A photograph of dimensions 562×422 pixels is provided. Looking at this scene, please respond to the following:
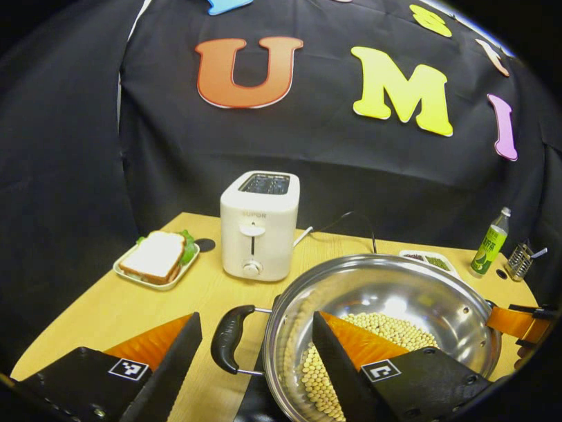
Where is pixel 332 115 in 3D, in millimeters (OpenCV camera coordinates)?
(147, -305, 556)

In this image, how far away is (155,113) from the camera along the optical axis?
0.559m

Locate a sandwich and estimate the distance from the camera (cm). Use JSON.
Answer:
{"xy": [158, 259], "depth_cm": 32.8}

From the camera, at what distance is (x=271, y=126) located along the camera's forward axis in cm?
57.8

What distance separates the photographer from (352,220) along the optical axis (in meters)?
0.655

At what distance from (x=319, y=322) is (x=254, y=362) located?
0.526 ft

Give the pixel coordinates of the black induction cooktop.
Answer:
(248, 408)

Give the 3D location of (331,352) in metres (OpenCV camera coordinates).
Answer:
(0.029, 0.085, 0.093)

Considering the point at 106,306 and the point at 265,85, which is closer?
the point at 106,306

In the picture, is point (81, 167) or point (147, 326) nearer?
point (147, 326)

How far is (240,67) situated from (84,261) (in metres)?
0.826

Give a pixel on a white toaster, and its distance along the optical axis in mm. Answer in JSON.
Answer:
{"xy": [258, 224], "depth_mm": 333}

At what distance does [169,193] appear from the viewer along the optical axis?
677 mm

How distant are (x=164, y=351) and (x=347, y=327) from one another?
0.343ft

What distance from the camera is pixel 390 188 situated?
0.623 meters

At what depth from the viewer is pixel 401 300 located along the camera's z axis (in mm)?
261

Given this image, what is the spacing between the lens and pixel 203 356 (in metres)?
0.204

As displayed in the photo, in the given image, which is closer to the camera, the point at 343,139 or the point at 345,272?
the point at 345,272

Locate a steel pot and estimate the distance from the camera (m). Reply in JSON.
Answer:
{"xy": [377, 283], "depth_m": 0.269}

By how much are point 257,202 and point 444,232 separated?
68.3 cm

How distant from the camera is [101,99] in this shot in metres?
0.421
